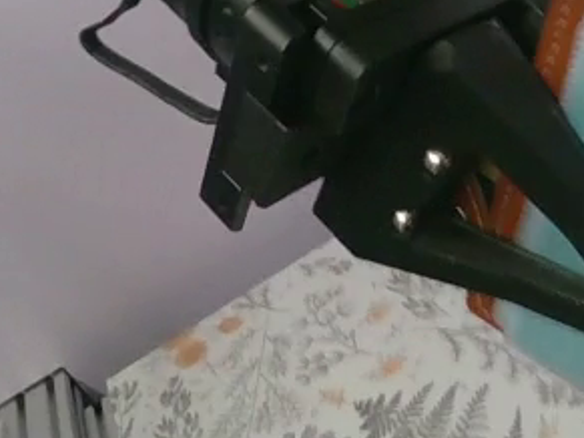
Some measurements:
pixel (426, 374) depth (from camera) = 559 mm.
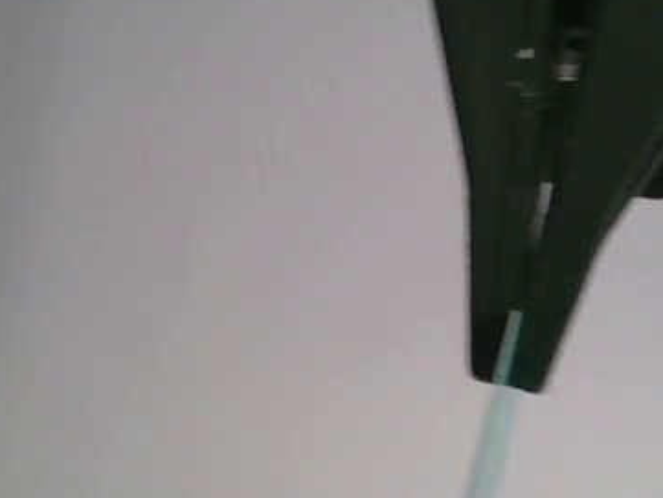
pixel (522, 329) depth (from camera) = 128 mm.
